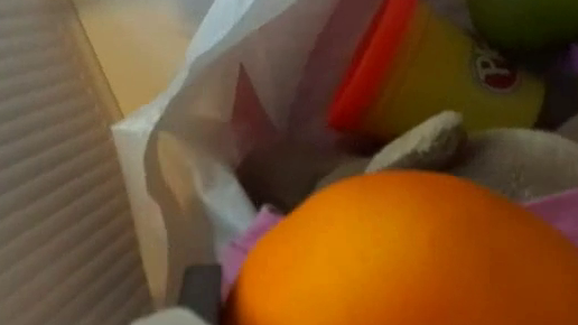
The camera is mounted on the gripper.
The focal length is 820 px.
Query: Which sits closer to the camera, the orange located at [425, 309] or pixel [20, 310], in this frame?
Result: orange located at [425, 309]
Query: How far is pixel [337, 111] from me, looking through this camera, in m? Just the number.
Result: 0.243
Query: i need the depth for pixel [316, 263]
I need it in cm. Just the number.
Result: 13.6
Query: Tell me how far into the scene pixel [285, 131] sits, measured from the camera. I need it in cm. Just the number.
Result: 29.1
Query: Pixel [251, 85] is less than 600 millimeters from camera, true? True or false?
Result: true
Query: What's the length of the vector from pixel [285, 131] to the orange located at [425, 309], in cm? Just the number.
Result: 16.8
